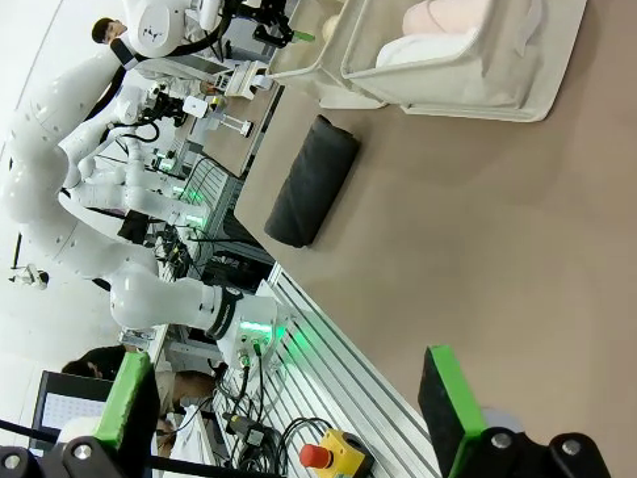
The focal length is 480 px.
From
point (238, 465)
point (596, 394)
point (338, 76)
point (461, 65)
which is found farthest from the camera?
point (238, 465)

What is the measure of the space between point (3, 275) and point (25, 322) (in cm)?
75.3

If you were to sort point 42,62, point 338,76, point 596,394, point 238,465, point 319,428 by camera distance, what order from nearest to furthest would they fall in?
point 596,394
point 338,76
point 319,428
point 238,465
point 42,62

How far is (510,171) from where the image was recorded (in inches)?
18.55

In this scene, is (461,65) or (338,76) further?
(338,76)

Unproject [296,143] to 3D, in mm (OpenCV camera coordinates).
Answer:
(-47, -207, 1029)

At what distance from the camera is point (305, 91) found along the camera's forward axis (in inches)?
34.57

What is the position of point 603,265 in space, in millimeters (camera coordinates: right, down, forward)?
(234, 21, 346)

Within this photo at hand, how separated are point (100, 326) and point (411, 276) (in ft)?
13.71

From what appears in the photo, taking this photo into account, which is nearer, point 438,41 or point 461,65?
point 461,65

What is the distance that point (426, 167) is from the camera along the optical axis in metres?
0.60

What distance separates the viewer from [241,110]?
218.5 cm

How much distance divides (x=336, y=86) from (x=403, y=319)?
15.45 inches

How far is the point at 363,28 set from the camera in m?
0.63

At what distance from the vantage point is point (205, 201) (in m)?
2.20

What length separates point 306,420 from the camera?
2.895 feet

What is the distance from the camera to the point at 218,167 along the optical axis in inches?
86.27

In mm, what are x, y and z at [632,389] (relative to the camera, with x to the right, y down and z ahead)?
(233, 109, 288)

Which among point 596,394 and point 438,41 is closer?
point 596,394

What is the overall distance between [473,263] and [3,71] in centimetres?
439.2

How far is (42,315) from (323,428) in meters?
3.85

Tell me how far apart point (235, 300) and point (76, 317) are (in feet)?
11.80

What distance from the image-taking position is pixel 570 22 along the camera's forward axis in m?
0.42
